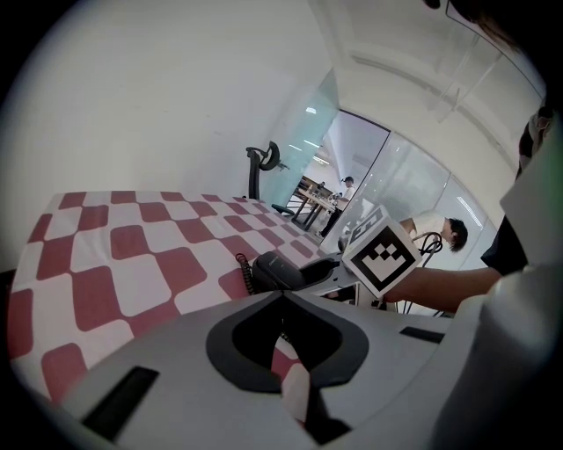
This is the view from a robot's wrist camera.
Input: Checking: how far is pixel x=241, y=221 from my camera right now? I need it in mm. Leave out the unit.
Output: 412
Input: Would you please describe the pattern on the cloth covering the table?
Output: It has a checkered pattern of dark red and white squares with rounded corners.
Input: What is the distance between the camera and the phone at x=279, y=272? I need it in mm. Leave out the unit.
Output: 206
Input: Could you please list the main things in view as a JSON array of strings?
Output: ["checked tablecloth", "black object with a coiled cord", "cube with a black-and-white marker", "gripper", "people", "glass partition", "black chair"]
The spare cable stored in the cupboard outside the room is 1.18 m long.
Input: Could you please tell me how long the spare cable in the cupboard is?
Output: 1.18 m
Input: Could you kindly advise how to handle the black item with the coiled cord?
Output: Grip it firmly by its solid body and lift it slowly so that the coiled cord doesn't snag or get pulled tight.
